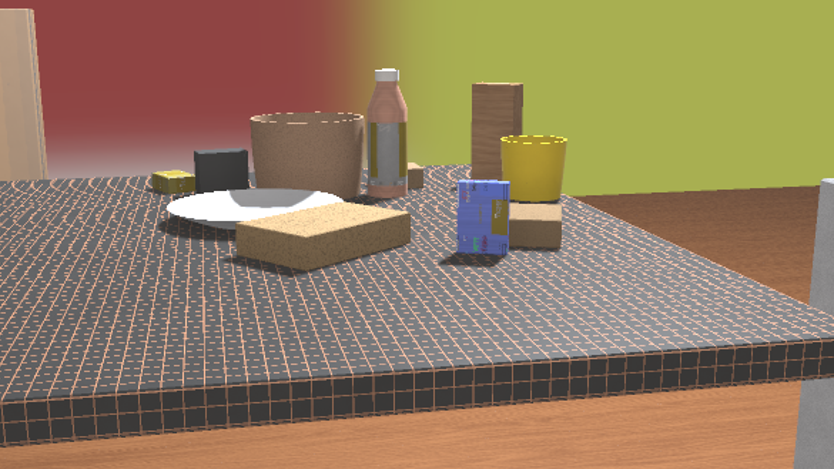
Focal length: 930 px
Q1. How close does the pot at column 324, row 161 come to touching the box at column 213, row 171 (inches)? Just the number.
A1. 0.3

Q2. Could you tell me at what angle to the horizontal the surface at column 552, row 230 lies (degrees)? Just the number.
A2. 90

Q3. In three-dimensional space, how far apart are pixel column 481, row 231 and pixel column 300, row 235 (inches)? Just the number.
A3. 6.9

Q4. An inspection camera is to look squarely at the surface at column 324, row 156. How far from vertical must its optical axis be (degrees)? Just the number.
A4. 87

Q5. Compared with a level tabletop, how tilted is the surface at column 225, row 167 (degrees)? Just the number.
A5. 90

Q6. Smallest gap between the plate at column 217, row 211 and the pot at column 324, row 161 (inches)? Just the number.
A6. 0.4

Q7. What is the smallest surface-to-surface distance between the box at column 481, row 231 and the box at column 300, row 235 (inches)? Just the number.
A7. 2.2

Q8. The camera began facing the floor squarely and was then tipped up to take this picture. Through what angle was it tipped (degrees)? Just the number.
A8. 77

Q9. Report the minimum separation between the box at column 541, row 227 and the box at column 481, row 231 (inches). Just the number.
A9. 0.9

